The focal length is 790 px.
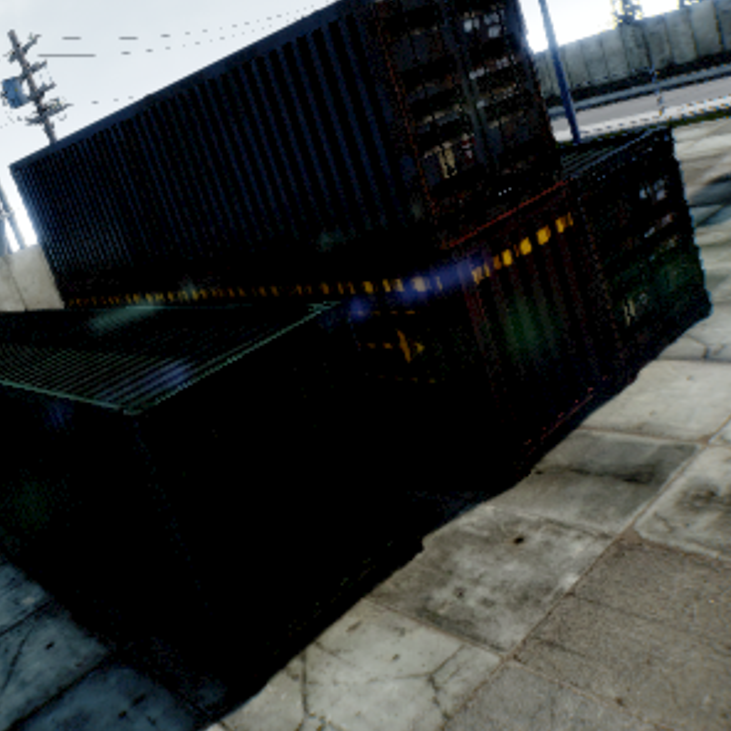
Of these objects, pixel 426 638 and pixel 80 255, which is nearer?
pixel 426 638

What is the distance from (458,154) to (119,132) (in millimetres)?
6759

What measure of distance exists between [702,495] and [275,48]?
7.03 meters

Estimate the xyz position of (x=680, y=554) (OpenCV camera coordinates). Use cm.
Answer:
(285, 171, 805)

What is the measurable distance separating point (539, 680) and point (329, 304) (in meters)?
3.89

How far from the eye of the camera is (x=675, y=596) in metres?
7.56

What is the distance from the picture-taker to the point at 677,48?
43.5 meters

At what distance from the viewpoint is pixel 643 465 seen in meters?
9.63

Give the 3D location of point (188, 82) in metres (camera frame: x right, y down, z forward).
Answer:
(-2.65, -4.21, 11.12)

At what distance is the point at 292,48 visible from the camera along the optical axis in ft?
30.9

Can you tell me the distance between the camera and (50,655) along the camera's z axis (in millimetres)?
9240

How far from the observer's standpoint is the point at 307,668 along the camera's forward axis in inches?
311

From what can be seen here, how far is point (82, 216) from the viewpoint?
15.6 meters

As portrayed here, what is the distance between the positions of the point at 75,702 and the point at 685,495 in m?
6.74

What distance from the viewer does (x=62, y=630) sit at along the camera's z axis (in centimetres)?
966

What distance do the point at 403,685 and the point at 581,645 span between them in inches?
61.5

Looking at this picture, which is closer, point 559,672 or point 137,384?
point 559,672

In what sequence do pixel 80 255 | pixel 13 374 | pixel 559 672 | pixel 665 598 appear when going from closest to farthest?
pixel 559 672, pixel 665 598, pixel 13 374, pixel 80 255

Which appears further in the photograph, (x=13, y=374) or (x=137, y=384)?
(x=13, y=374)

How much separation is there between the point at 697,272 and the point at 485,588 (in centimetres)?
704

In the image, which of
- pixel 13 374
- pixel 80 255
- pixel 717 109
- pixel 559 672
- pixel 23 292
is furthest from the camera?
pixel 717 109

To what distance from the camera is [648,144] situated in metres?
11.9

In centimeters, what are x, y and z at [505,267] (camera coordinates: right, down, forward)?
(159, -122, 971)
